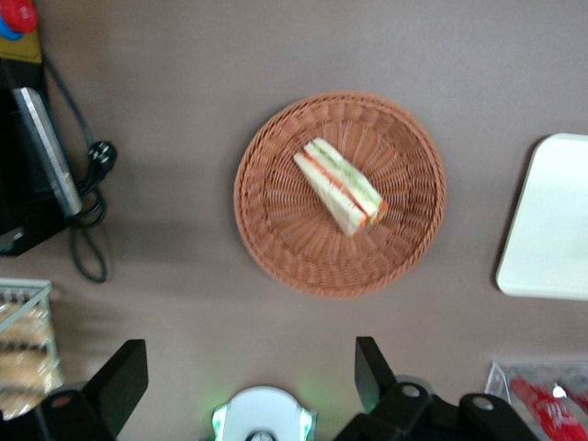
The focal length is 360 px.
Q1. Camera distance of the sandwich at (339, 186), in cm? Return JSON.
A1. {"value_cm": 44.6}

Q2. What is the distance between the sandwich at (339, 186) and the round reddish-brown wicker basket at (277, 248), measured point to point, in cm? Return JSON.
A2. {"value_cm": 15.5}

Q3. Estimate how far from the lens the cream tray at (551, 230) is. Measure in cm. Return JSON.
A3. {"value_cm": 57.4}

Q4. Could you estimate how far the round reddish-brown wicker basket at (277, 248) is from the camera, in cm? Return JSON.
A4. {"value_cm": 54.5}

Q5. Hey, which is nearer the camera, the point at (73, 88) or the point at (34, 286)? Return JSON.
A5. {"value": "point at (73, 88)"}

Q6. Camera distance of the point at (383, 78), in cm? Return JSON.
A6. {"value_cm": 49.4}

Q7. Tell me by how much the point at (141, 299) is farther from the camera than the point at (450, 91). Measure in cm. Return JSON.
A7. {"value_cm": 9.8}

